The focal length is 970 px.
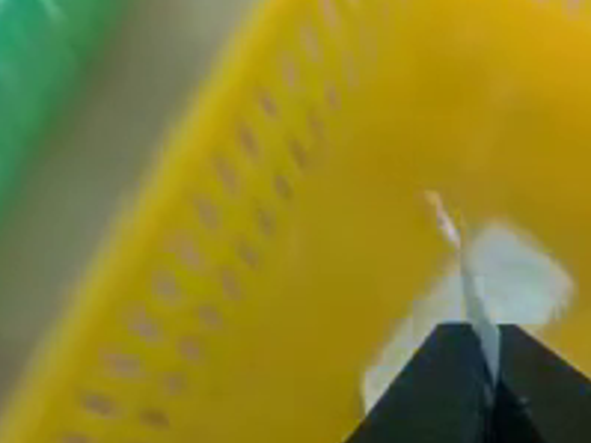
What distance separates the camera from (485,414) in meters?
0.09

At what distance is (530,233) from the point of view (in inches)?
7.84

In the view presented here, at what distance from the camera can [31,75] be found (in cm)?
18.1

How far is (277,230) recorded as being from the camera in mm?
199

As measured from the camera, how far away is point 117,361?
6.28 inches

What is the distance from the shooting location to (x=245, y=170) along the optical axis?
17.0cm

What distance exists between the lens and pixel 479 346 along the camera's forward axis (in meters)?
0.10

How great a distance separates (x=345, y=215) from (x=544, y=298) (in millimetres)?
45

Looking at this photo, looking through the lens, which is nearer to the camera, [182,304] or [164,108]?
[182,304]

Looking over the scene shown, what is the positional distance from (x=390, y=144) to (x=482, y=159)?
2.0cm

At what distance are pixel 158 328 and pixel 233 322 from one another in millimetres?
30

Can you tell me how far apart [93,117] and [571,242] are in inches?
4.12

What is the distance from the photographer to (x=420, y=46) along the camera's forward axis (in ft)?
0.69

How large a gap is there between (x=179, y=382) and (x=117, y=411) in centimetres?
2.0

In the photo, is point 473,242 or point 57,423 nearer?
point 57,423

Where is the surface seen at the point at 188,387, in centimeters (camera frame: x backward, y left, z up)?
(-19.1, 2.0, -3.2)

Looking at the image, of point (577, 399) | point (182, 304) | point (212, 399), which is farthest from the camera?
point (212, 399)

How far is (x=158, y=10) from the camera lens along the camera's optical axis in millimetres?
217

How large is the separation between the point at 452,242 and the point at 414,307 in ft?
0.05

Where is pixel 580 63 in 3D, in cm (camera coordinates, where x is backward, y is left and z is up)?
(-20.5, -6.2, 3.4)

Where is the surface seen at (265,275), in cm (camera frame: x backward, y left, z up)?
(-20.0, 0.6, -1.1)

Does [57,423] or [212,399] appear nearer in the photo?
[57,423]

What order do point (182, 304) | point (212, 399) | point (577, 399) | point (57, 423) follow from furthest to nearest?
1. point (212, 399)
2. point (182, 304)
3. point (57, 423)
4. point (577, 399)
